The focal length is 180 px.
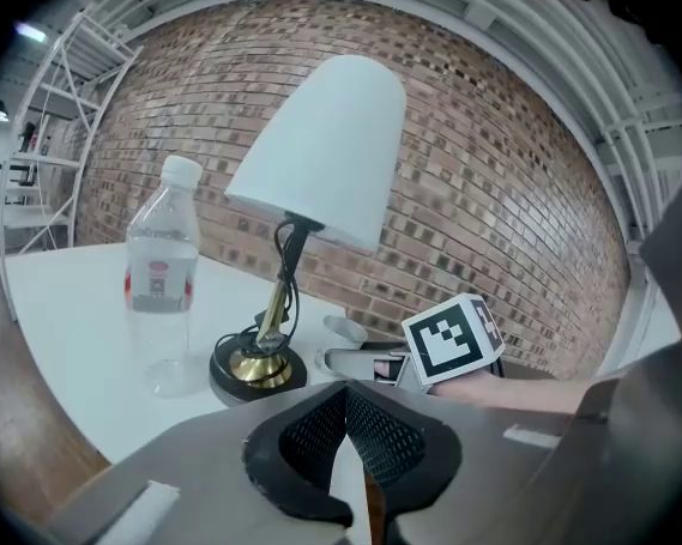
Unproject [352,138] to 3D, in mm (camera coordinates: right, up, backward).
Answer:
(9, 102, -120)

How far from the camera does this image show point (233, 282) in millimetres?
500

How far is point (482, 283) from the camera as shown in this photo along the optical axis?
2.110 feet

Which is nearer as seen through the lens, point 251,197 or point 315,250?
point 251,197

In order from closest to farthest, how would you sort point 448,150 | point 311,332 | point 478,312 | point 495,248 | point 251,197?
point 251,197 < point 478,312 < point 311,332 < point 448,150 < point 495,248

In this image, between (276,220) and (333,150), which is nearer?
(333,150)

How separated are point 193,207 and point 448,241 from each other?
0.723m

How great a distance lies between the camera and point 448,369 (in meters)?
0.128

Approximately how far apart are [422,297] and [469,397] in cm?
56.4

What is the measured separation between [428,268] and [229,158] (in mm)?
850

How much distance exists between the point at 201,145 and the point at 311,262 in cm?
67.1

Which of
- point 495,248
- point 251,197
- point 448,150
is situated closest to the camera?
point 251,197

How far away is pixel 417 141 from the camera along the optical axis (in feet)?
1.846

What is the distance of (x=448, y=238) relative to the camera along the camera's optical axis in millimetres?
616

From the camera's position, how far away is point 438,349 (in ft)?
0.454

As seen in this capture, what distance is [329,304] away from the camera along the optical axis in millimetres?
624

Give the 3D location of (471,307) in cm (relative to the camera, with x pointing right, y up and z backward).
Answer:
(11.2, -2.8, -13.4)

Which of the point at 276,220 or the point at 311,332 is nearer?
the point at 311,332

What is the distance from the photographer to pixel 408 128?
1.820 ft

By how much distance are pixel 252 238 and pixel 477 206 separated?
863 mm

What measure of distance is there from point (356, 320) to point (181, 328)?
58.2 centimetres

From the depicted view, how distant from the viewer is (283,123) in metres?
0.117

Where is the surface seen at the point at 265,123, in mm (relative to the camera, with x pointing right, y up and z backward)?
(-276, 557, -543)
